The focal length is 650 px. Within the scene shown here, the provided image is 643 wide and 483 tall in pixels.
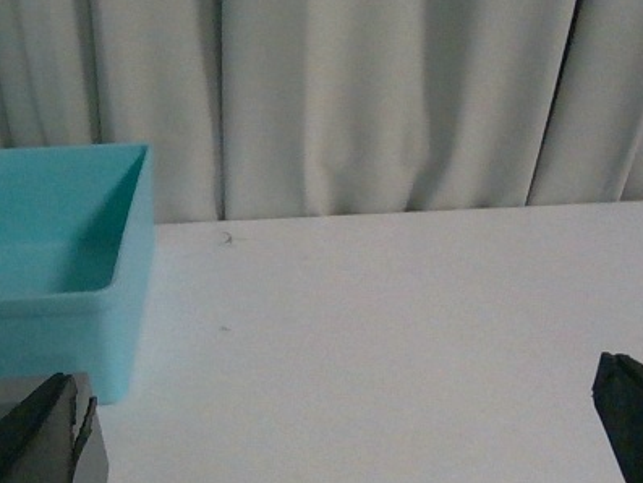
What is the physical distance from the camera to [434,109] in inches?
25.24

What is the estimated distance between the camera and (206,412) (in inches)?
17.65

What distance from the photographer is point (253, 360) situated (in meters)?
0.496

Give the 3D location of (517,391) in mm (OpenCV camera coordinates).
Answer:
(140, 108, 481)

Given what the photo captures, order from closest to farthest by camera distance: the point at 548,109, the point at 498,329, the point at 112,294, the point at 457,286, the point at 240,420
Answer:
1. the point at 112,294
2. the point at 240,420
3. the point at 498,329
4. the point at 457,286
5. the point at 548,109

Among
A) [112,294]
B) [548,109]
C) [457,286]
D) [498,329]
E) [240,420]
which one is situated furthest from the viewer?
[548,109]

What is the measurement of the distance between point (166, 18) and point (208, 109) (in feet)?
0.309

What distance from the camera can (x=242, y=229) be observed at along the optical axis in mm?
660

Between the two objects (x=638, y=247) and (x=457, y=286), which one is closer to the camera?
(x=457, y=286)

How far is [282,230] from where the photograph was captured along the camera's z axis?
660 millimetres

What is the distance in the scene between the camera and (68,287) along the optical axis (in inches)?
22.14

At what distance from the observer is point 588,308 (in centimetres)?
56.9

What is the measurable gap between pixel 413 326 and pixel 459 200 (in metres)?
0.214

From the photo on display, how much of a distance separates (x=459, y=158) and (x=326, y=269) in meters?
0.182

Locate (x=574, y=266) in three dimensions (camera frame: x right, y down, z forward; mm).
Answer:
(232, 23, 620)

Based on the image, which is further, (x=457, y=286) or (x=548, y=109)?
(x=548, y=109)

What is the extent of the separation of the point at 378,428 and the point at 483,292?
0.628ft

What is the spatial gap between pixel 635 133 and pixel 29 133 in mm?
591

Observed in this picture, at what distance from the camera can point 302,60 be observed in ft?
1.868

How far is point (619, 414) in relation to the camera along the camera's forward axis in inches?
3.97

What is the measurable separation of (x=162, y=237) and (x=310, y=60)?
22.8cm

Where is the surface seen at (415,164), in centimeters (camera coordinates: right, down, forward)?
(9.6, -8.0, 68.2)
